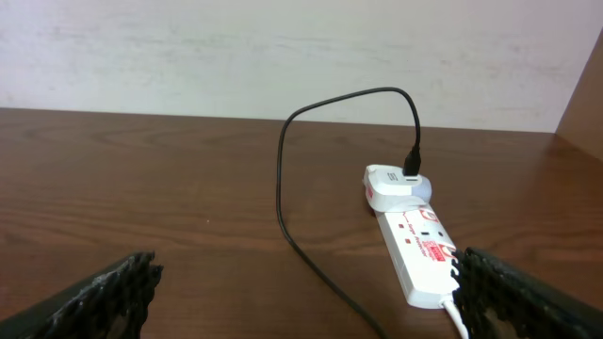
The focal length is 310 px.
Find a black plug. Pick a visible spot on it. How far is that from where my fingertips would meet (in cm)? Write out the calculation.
Where the fingertips would meet: pixel (298, 280), depth ≈ 9.5 cm
Black plug: pixel (413, 158), depth ≈ 35.0 cm
Forward = object depth - fingertip depth = 35.0 - 9.5 = 25.5 cm
Right of the fingertips ≈ 13.1 cm
Down from the fingertips ≈ -4.6 cm
Total distance = √(forward² + right² + down²) = √(25.5² + 13.1² + (-4.6)²) = 29.0 cm
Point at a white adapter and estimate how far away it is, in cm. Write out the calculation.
Location: (399, 193)
Edges: (389, 166), (443, 306)
Size in pixels = √((443 - 389)² + (306 - 166)²) = 150 px
Physical size ≈ 15.7 cm
Depth = focal length · physical size / size in pixels = 310 · 15.7 / 150 = 32.4 cm
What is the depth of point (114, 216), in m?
0.36
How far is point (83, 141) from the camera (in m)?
0.51
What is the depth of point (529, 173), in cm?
47.9
